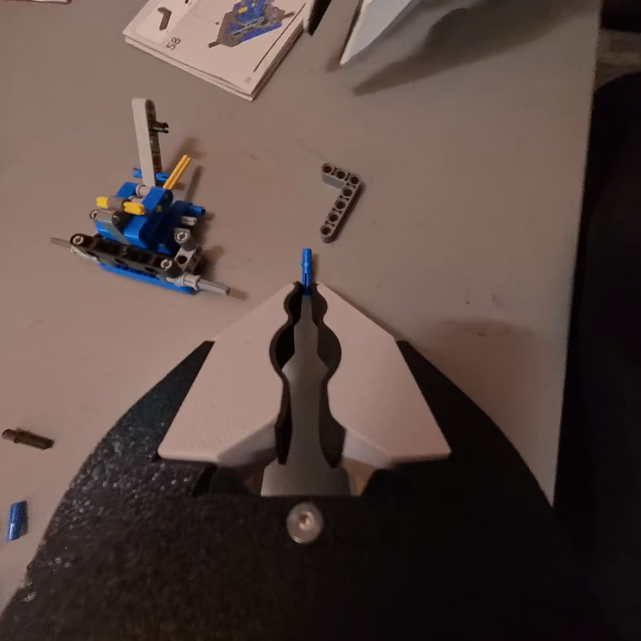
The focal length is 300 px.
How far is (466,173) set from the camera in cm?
16.3

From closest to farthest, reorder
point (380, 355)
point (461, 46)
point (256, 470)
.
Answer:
point (256, 470) < point (380, 355) < point (461, 46)

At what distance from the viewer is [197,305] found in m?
0.158

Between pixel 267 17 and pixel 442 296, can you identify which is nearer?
pixel 442 296

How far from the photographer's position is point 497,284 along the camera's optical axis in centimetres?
15.1

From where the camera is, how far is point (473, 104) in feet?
0.558

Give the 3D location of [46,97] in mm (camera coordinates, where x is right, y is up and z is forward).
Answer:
(-182, 148, 189)

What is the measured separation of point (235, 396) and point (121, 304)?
0.125m

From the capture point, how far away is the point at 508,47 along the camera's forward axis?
0.576 ft

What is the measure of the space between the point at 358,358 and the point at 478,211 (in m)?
0.119

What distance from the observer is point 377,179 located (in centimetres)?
16.6

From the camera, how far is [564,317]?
146 mm

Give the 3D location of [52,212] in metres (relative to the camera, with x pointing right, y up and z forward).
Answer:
(-0.163, 0.066, 0.173)

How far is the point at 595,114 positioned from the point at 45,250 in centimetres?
33.0

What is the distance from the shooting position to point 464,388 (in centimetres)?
14.3

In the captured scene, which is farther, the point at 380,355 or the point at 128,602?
the point at 380,355

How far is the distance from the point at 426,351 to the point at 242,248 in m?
0.110

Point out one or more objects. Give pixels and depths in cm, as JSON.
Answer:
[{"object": "blue pin", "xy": [306, 267], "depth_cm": 15.1}, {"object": "bench", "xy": [433, 230], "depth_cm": 15.8}, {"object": "grey L-shaped beam", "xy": [341, 201], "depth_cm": 15.7}]
